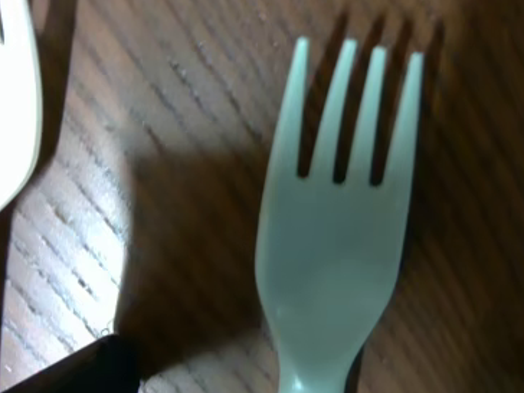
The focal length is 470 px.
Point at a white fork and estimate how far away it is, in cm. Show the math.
Position in the image: (331, 223)
Opposite edges: (257, 238), (400, 261)
Apparent size = sqrt((400 - 257)**2 + (261 - 238)**2) = 145 px
Real size ~ 2.6 cm
Distance from the camera = focal length * real size / apparent size = 470 * 2.6 / 145 = 8.4 cm
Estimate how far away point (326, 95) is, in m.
0.08
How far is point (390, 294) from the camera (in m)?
0.09
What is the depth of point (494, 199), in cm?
8.4
